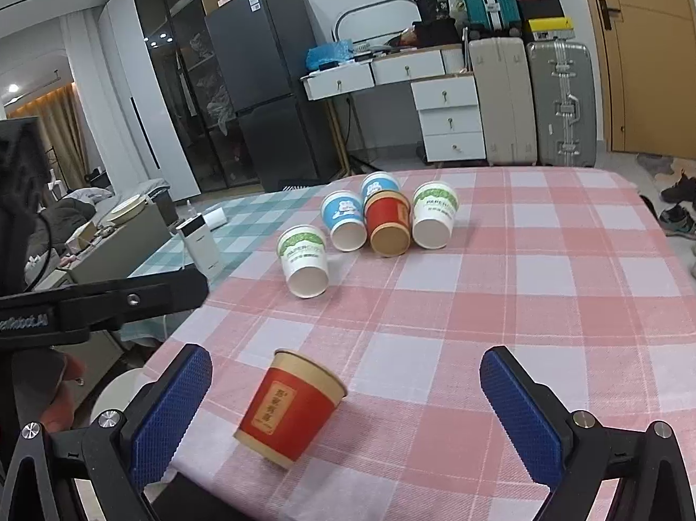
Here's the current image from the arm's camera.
- So how long's the white cup at pixel 302,245?
- 0.102 m
- Which is further into the scene, the cloth at pixel 557,267 or the red cup at pixel 296,397?
- the cloth
- The white cup at pixel 302,245 less wide than 0.04 m?
- no
- I want to know how far the white cup at pixel 302,245 is from the camera.
- 0.435 m
